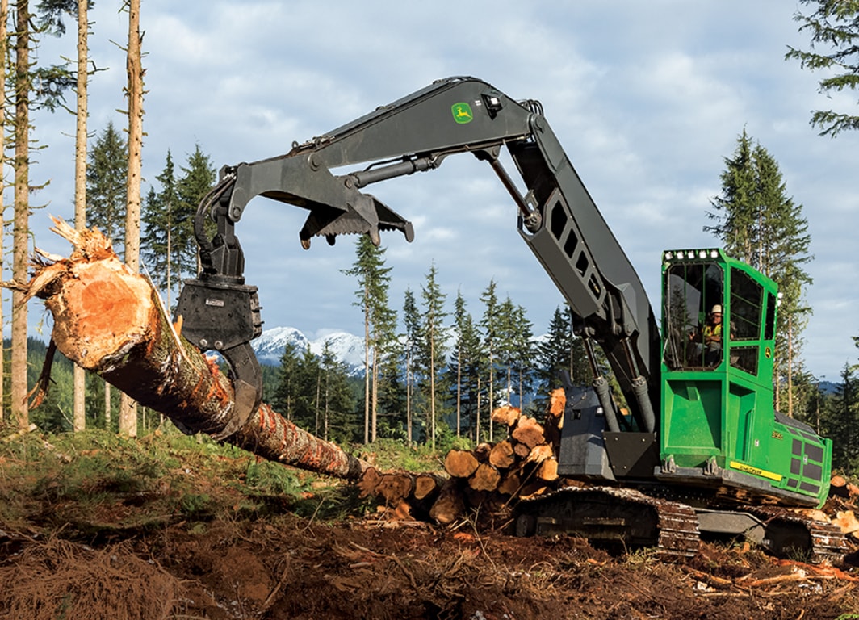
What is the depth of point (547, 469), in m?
10.85
